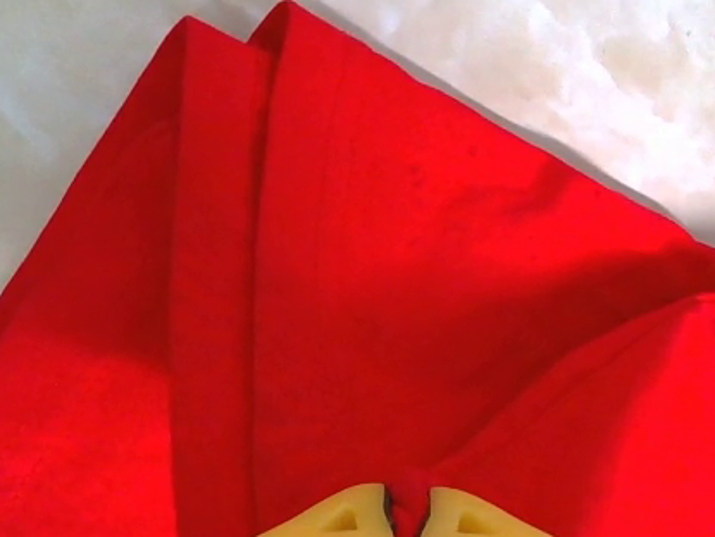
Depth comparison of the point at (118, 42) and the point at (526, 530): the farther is the point at (118, 42).
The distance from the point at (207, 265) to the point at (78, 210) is 0.028 m.
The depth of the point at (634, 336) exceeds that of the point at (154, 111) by 0.039 m.
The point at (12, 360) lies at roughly 0.139 m from the camera.
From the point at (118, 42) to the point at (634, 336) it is 0.151 m.
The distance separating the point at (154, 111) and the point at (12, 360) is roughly 0.059 m.
